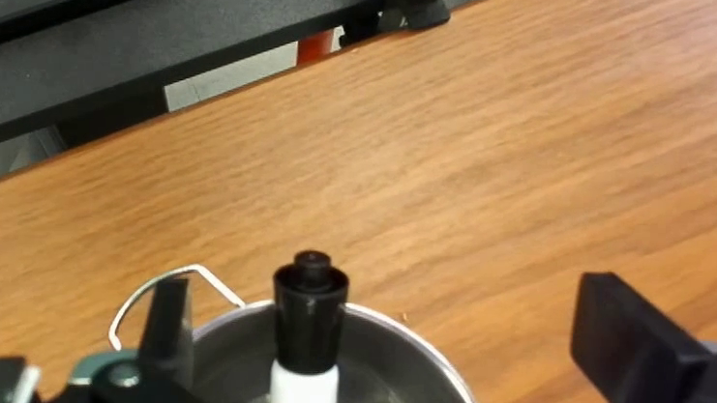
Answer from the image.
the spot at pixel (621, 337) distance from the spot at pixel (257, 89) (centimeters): 17.4
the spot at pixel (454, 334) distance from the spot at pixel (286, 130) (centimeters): 9.8
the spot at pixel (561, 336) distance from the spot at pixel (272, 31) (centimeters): 16.9
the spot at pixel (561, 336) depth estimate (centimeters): 26.5
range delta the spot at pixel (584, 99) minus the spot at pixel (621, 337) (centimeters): 15.2
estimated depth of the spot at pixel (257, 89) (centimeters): 27.6
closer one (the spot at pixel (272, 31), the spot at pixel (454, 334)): spot at pixel (454, 334)
